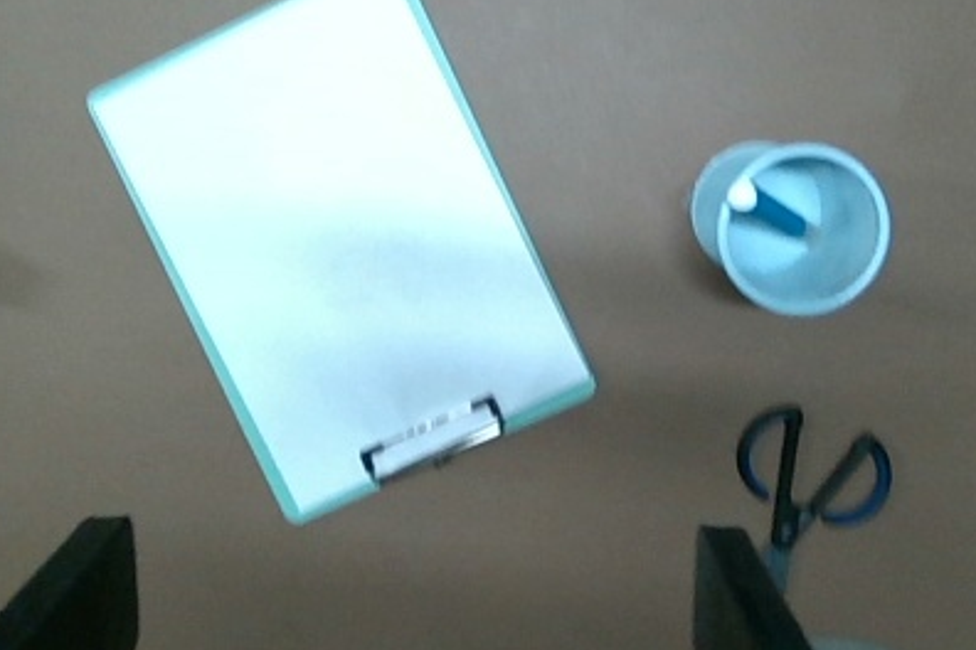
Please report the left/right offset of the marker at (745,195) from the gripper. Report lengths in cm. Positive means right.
14.3

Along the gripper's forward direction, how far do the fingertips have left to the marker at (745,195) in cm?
31.8

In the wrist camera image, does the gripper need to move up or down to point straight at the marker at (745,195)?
up

